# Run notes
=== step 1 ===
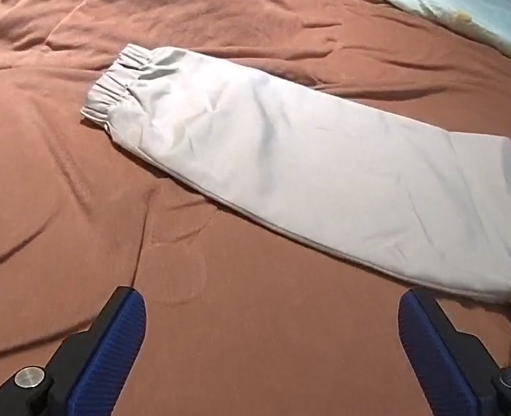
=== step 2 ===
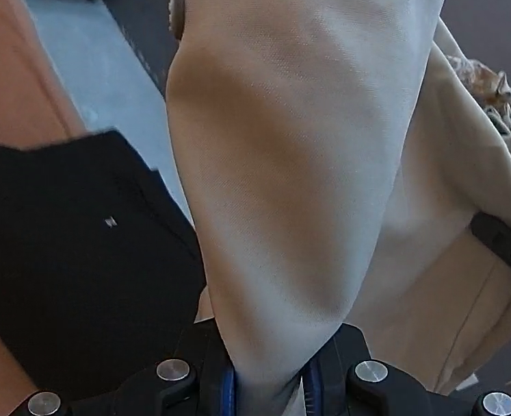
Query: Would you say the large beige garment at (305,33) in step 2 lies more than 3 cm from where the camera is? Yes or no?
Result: Yes
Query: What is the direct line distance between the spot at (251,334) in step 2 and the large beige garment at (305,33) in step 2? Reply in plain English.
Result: roughly 6.1 cm
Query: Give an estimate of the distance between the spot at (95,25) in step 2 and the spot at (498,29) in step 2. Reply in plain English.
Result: That's roughly 125.7 cm.
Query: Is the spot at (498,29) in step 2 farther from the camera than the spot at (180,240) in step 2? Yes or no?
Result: Yes
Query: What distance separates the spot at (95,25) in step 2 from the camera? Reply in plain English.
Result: It's about 125.6 cm away.
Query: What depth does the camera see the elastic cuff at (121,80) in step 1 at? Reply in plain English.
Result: It's about 38.0 cm away.
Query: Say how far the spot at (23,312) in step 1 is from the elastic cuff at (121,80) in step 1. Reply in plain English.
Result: Roughly 24.2 cm.
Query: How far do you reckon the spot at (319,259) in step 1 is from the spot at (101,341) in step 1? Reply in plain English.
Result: Somewhere around 24.6 cm.
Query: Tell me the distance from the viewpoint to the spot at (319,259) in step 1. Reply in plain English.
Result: 31.9 cm, roughly.
